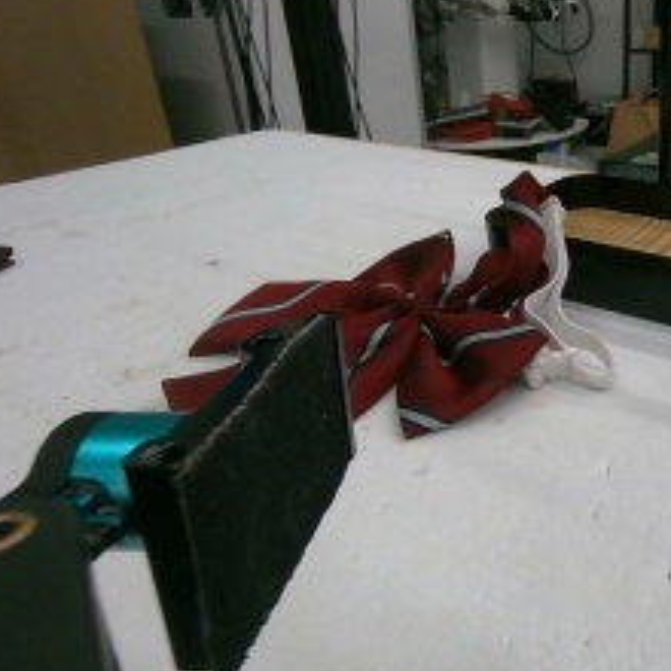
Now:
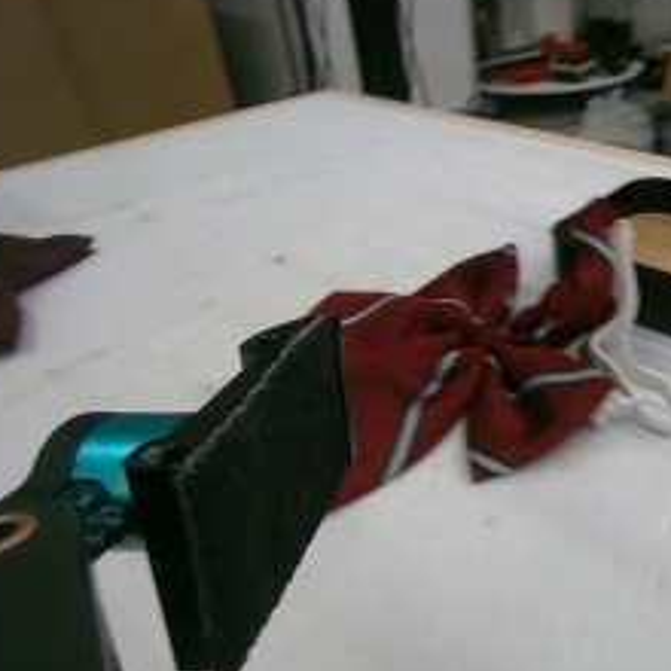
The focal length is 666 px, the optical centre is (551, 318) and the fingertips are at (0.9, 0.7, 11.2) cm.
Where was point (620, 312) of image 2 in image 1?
[552, 277]
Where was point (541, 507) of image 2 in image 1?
[473, 456]
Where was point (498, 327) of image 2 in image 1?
[433, 302]
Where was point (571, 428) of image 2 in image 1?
[504, 385]
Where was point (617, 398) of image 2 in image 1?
[550, 352]
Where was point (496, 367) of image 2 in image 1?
[430, 335]
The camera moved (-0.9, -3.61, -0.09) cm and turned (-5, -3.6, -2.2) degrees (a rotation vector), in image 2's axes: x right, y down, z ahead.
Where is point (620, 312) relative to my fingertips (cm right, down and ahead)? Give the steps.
Match in image 1: (552, 277)
Lens distortion: small
Corrected for the turn = (552, 277) rotated by (5, 3.6, 2.2) degrees = (597, 219)
Disparity in y = 219 − 312 = -93 px
Pixels from centre = 219 − 318 = -99 px
Depth = (focal length × move down − pixels from centre × move ahead) / disparity = (666 × (-3.61) − (-99) × (-0.09)) / (-93) = (-2404.26 − 8.91) / (-93) = -2413.17 / (-93) = 25.9 cm
Right of the camera = (x − centre x) × depth / focal length = (620 − 551) × 25.9 / 666 = 2.7 cm
Down from the camera = (y − centre y) × depth / focal length = (312 − 318) × 25.9 / 666 = -0.2 cm
Offset = (right, down, depth) − fingertips = (2.7, -0.2, 25.9) − (0.9, 0.7, 11.2) = (1.8, -0.9, 14.7) cm
Between the fingers? no
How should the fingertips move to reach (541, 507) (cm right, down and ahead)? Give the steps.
Match in image 1: (473, 456)
Lens distortion: small
Corrected for the turn = (473, 456) rotated by (5, 3.6, 2.2) degrees = (512, 393)
Disparity in y = 393 − 507 = -114 px
Pixels from centre = 393 − 318 = 75 px
Depth = (focal length × move down − pixels from centre × move ahead) / disparity = (666 × (-3.61) − 75 × (-0.09)) / (-114) = (-2404.26 − (-6.75)) / (-114) = -2397.51 / (-114) = 21.0 cm
Right of the camera = (x − centre x) × depth / focal length = (541 − 551) × 21.0 / 666 = -0.3 cm
Down from the camera = (y − centre y) × depth / focal length = (507 − 318) × 21.0 / 666 = 6.0 cm
Offset = (right, down, depth) − fingertips = (-0.3, 6.0, 21.0) − (0.9, 0.7, 11.2) = (-1.2, 5.3, 9.8) cm
Between the fingers? no
